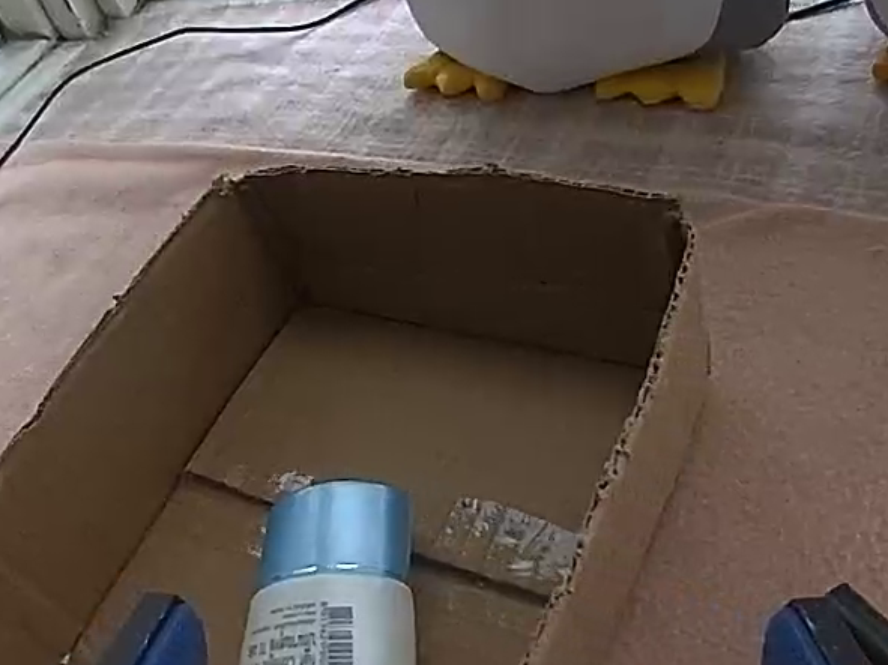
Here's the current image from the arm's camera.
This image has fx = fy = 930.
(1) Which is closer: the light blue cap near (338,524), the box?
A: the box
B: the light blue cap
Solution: B
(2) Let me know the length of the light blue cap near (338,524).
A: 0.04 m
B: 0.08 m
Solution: A
